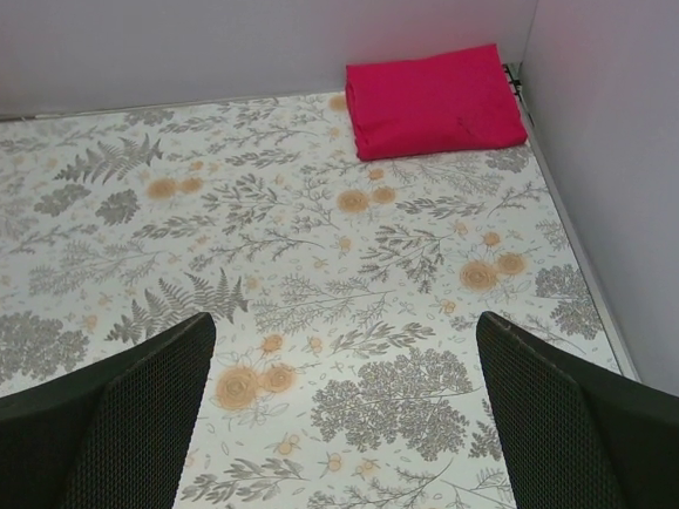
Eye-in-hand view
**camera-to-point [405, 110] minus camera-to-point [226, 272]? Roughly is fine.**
9cm.

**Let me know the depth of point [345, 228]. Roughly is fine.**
56cm.

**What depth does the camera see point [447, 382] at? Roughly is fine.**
44cm.

